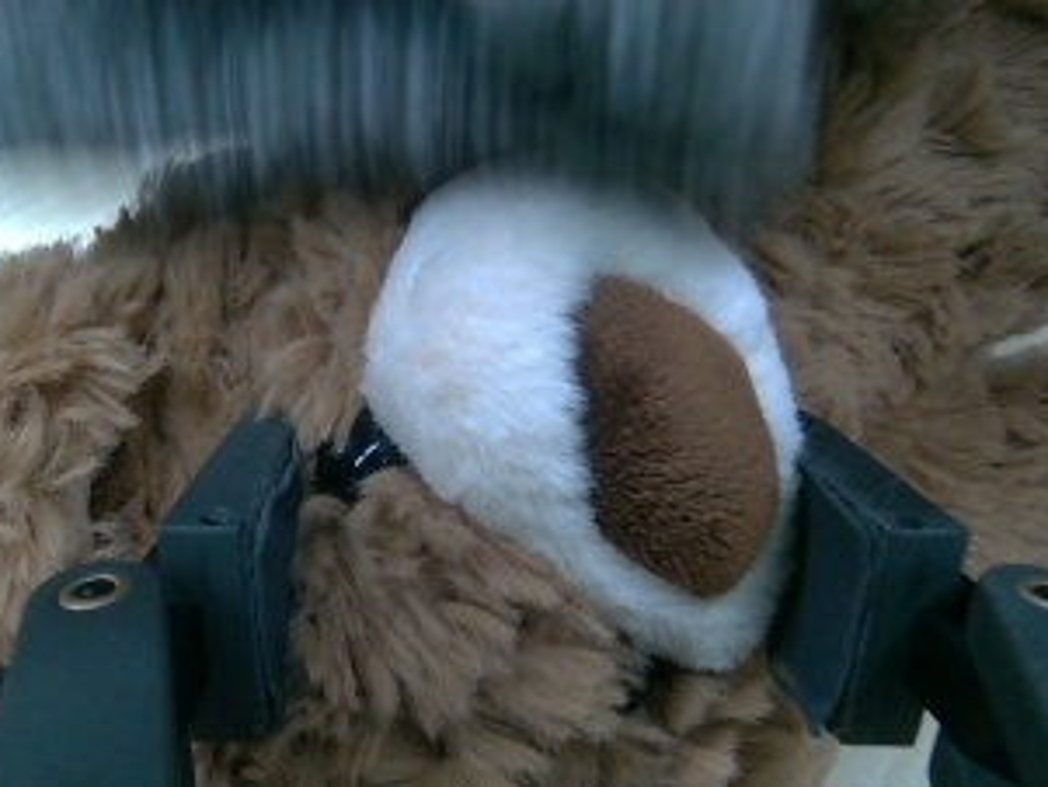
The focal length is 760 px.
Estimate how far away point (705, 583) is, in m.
0.081
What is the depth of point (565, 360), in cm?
8.3
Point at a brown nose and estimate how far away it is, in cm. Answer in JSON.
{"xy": [673, 433], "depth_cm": 8.1}
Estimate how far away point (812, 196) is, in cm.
14.1
